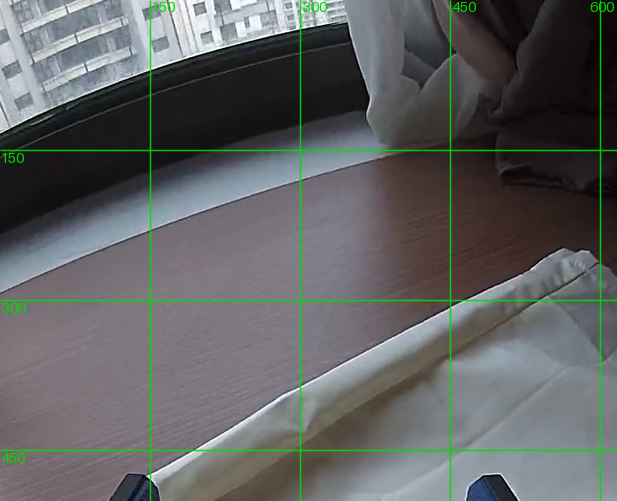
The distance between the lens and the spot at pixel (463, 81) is 44.1 cm.
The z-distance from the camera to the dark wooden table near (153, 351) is 29.5 cm.
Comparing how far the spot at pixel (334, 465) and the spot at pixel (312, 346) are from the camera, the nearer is the spot at pixel (334, 465).
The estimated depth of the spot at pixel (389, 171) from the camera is 42.8 cm.
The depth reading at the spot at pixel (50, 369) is 29.8 cm.
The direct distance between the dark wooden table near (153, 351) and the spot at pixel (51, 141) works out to 28.1 cm.
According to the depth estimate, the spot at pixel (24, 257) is 42.4 cm from the camera.
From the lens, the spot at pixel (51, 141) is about 45.1 cm away.
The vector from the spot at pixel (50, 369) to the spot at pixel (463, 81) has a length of 41.3 cm.
